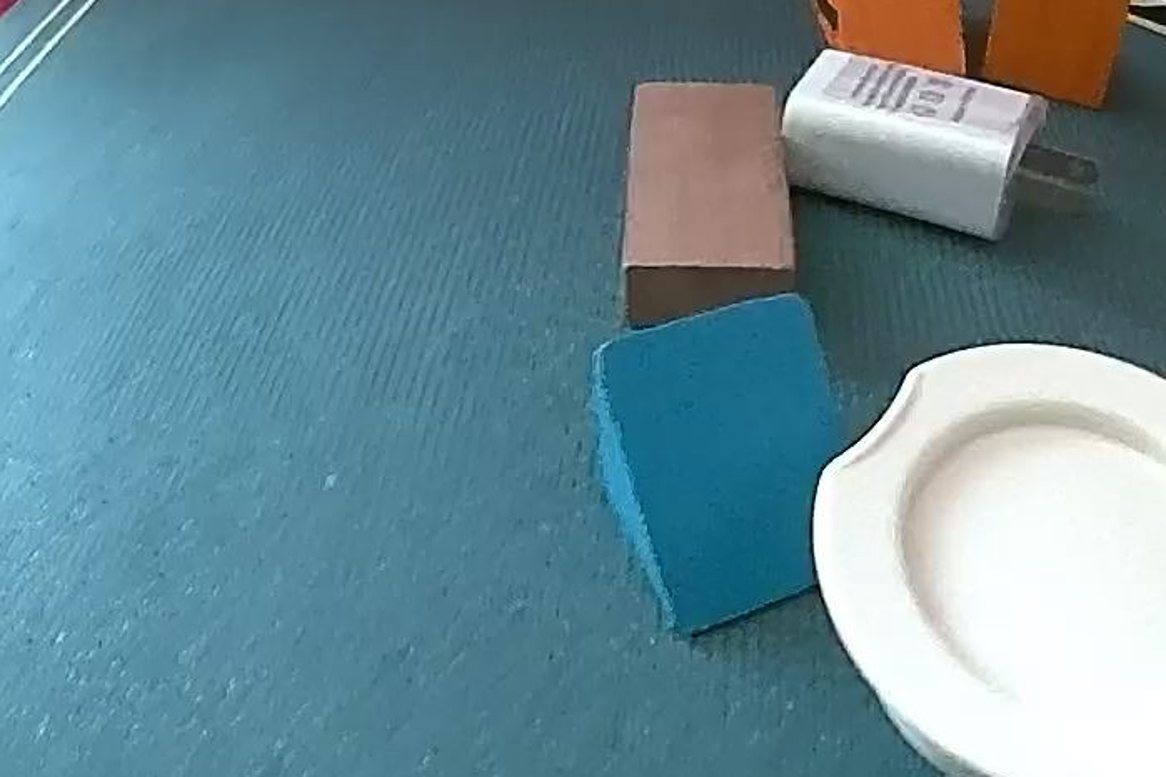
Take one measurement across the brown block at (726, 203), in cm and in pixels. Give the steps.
True span ≈ 2.7 cm
Opposite edges: (626, 203), (789, 203)
Span in pixels = 789 − 626 = 163 px
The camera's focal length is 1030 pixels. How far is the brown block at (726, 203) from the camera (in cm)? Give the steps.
Distance from the camera = focal length × true span ÷ span in pixels = 1030 × 2.7 ÷ 163 = 17.1 cm
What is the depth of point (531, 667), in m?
0.127
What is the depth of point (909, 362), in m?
0.160
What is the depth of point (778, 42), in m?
0.226
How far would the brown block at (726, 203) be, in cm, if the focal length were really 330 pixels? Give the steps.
Distance from the camera = focal length × true span ÷ span in pixels = 330 × 2.7 ÷ 163 = 5.5 cm
